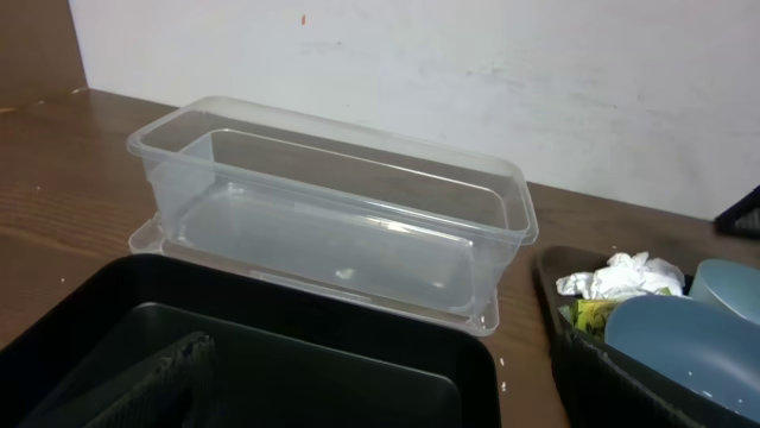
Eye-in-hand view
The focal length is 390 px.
**Where should a text box go to avoid covering the light-blue bowl at (679, 334), left or right?**
left

**Which thirds line could the light-blue bowl at (679, 334) reach without crossing the centre of the frame: right or left?**
right

